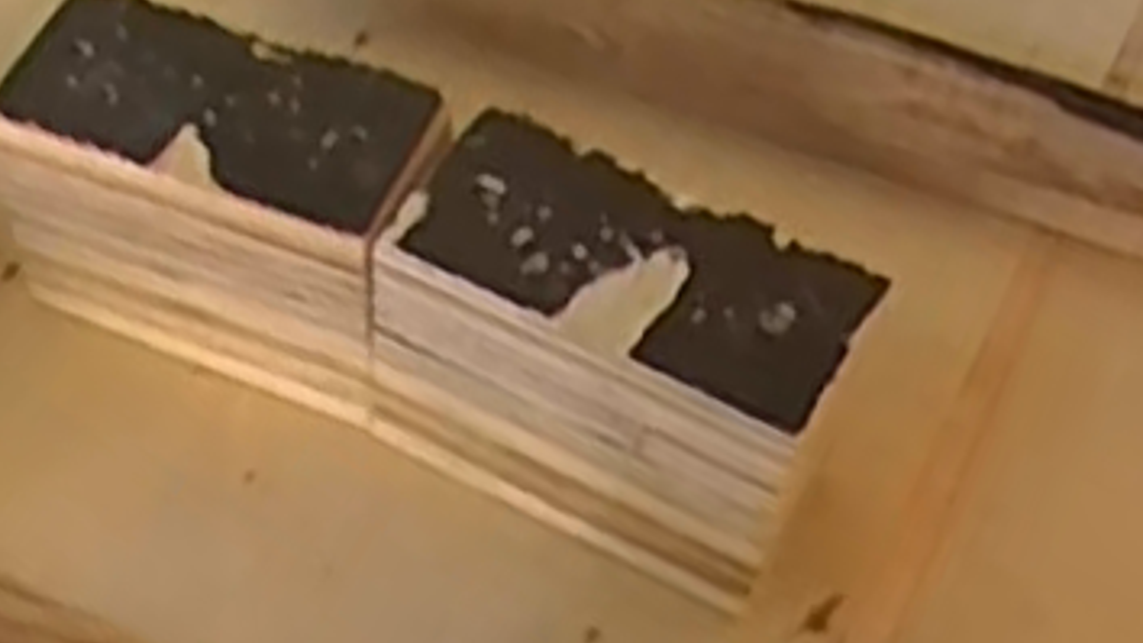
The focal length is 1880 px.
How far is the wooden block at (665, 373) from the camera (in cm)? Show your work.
Edge pixels: (370, 249), (796, 444)
Actual size ≈ 12.8 cm
Size in the image = √((796 − 370)² + (444 − 249)²) = 469 px
Depth = focal length × actual size ÷ size in the image = 1880 × 12.8 ÷ 469 = 51.3 cm
